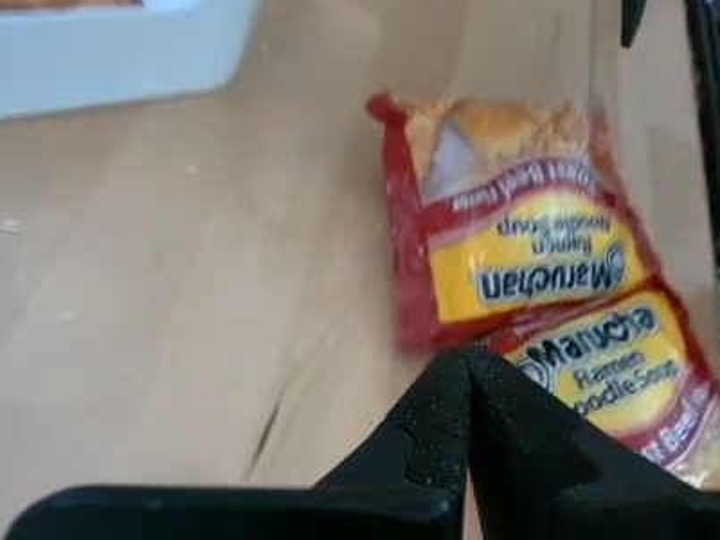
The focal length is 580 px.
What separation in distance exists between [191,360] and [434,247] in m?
0.107

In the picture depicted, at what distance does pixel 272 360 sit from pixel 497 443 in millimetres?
173

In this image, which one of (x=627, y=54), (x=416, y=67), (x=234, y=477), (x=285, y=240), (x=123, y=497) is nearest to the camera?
(x=123, y=497)

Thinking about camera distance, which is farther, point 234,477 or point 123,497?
point 234,477

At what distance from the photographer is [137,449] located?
8.38 inches

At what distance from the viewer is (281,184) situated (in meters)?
0.279

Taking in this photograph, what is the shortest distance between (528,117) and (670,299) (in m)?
0.110

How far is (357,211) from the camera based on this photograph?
0.933 ft

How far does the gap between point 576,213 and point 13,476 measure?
0.241 metres

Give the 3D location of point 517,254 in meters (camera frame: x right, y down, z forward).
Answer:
(0.067, -0.007, 0.243)

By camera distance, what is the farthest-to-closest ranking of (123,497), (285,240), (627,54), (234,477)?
(627,54) → (285,240) → (234,477) → (123,497)

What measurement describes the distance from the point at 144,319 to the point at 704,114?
404 millimetres

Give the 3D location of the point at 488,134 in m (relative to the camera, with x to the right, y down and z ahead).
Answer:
(0.059, -0.062, 0.259)

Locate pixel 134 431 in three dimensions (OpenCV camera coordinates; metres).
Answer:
(-0.080, 0.058, 0.215)

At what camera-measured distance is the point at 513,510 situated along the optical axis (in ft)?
0.231

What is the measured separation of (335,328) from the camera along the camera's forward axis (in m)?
0.254

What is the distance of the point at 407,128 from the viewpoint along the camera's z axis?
25.9 cm

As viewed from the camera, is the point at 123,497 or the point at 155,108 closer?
the point at 123,497

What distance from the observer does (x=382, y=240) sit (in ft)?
0.921

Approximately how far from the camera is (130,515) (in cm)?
3.6

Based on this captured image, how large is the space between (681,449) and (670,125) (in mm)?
260

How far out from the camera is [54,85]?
24.6cm

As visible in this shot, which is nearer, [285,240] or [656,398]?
[656,398]
